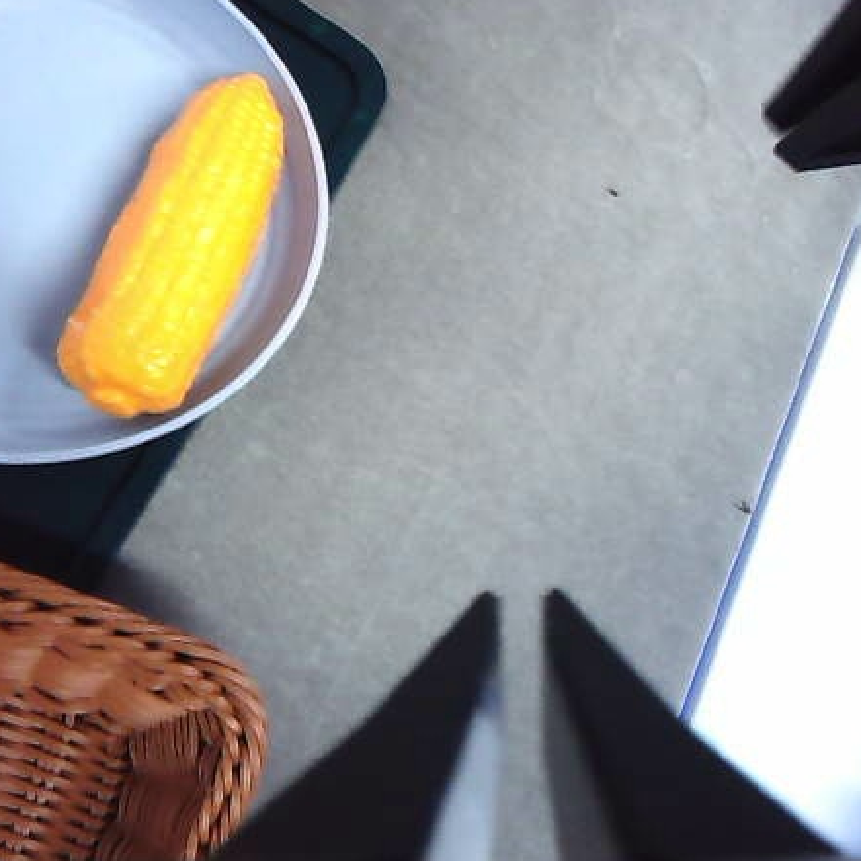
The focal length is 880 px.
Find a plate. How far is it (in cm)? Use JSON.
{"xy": [45, 53], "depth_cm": 34.8}
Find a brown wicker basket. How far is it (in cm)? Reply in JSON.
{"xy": [63, 731], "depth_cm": 30.3}
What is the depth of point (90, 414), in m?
0.325
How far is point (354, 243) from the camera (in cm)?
38.3
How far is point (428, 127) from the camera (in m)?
0.405
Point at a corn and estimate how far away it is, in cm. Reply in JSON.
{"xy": [180, 248], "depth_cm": 31.2}
